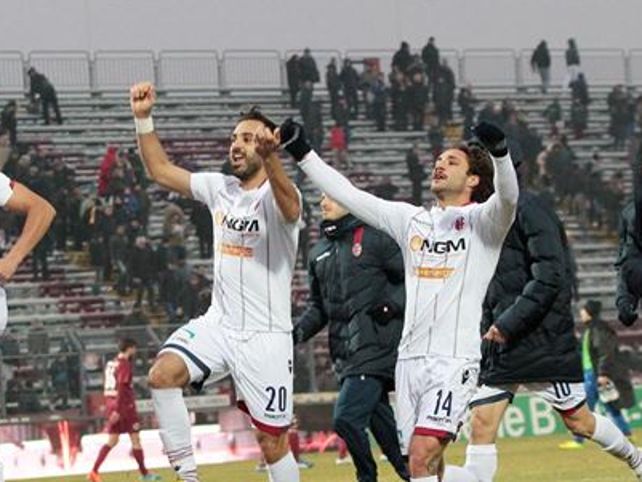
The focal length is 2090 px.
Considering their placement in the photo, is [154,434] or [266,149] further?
[154,434]

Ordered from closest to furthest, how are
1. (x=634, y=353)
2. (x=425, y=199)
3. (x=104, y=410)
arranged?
(x=104, y=410), (x=634, y=353), (x=425, y=199)

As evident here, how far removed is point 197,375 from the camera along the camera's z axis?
11.7 metres

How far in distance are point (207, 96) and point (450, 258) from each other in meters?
39.8

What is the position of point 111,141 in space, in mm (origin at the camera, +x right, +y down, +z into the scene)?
(-4832, -2291, 48073)

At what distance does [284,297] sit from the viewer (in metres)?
11.9

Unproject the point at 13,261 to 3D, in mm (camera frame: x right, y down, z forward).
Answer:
(-1750, 117, 11828)

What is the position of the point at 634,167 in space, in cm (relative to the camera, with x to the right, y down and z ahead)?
(728, -170, 4907)

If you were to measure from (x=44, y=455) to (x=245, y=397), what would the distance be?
816 inches

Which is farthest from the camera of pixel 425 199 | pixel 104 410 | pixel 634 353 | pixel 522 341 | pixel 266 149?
pixel 425 199

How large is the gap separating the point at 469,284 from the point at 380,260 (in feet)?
15.8

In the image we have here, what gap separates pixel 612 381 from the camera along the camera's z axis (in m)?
30.0

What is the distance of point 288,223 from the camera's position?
38.7 ft

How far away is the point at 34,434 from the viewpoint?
105 ft

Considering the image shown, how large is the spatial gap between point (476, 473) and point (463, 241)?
2735 mm

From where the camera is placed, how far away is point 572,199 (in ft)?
161

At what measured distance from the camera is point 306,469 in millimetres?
29032

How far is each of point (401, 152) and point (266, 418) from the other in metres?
38.0

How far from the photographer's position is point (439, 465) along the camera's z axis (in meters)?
12.0

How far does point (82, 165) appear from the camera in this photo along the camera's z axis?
152 feet

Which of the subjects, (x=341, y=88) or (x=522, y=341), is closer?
(x=522, y=341)

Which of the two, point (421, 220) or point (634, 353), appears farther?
point (634, 353)

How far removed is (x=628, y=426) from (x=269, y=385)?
75.1 feet
